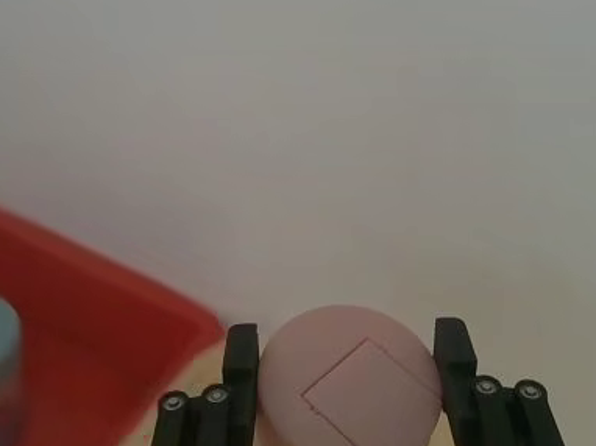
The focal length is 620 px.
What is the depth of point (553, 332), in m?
0.27
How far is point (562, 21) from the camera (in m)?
0.22
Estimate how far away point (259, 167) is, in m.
0.29
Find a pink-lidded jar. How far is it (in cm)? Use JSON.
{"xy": [342, 399], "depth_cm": 14.6}
